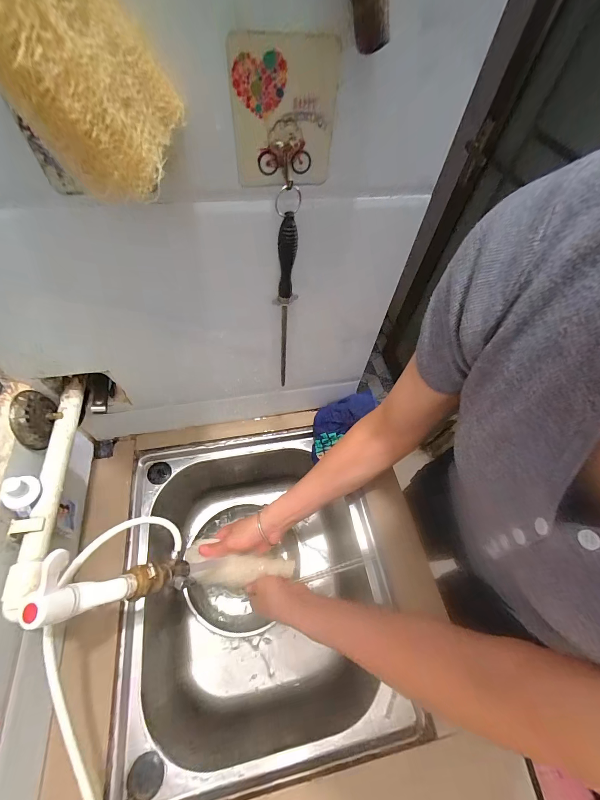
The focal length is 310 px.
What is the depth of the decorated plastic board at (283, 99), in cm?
23.0
